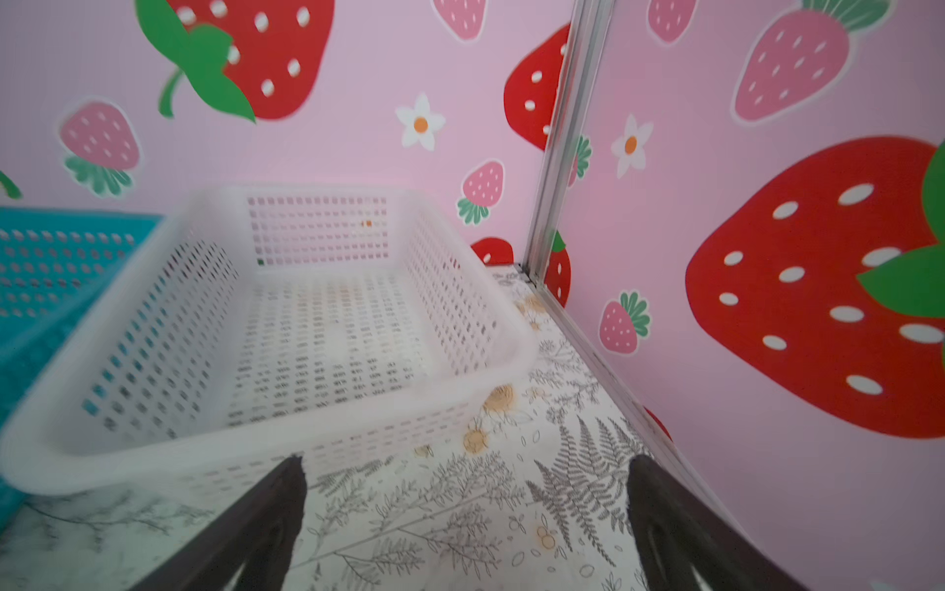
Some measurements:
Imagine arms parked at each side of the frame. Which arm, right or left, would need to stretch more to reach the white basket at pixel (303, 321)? Right.
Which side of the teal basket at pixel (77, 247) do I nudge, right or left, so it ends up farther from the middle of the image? Right.
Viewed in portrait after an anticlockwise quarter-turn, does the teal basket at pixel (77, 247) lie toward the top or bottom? Bottom.
